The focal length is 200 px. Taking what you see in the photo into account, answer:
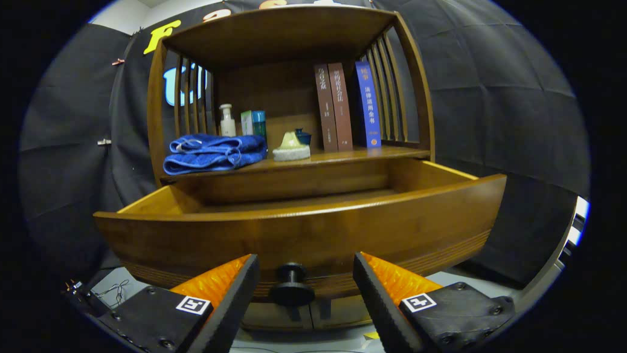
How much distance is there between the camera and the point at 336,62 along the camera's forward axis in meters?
0.58

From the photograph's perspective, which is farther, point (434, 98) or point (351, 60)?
point (434, 98)

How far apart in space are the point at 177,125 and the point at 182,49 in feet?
0.81

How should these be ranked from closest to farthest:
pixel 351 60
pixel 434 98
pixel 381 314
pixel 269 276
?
pixel 381 314 → pixel 269 276 → pixel 351 60 → pixel 434 98

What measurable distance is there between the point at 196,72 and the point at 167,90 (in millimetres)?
637

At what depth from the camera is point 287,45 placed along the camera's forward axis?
1.477 feet

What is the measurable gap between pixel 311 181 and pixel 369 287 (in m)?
0.34

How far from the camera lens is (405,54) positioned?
11.63 inches

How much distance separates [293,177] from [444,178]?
296mm

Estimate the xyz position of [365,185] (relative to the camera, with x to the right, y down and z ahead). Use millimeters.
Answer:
(117, 24, 438)

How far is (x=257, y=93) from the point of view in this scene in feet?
1.96

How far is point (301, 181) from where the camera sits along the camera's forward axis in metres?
0.43

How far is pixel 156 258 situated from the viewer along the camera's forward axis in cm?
13.9

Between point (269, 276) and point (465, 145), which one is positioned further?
point (465, 145)

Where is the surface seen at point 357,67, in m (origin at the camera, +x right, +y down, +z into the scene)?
(0.116, -0.323, 0.431)

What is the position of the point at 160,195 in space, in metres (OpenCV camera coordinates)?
(-0.258, 0.037, 0.262)

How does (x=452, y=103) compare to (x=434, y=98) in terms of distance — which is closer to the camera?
(x=452, y=103)

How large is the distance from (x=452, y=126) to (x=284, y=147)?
803 millimetres

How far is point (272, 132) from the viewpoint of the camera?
2.061ft

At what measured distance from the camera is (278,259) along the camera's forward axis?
14.6 centimetres

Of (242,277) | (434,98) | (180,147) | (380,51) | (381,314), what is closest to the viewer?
(381,314)

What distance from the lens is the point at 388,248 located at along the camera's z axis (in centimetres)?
15.3

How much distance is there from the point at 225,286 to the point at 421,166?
1.089 feet
